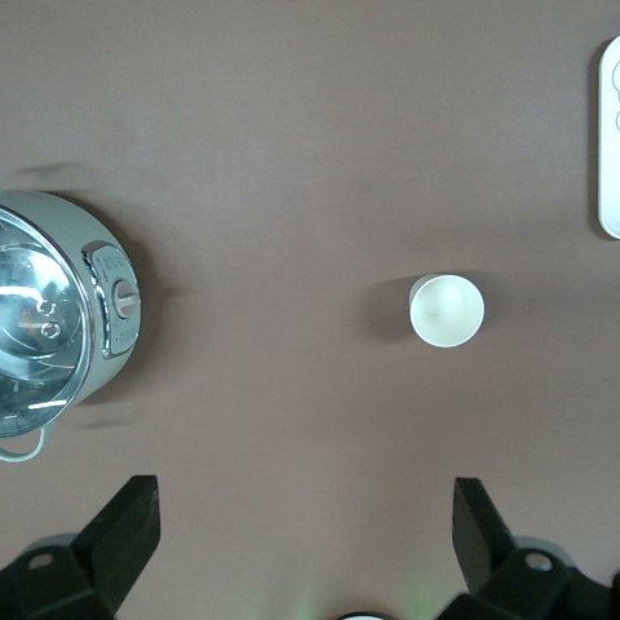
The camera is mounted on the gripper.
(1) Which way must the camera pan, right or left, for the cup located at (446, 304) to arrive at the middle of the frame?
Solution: Right.
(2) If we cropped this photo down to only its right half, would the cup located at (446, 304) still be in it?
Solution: Yes.
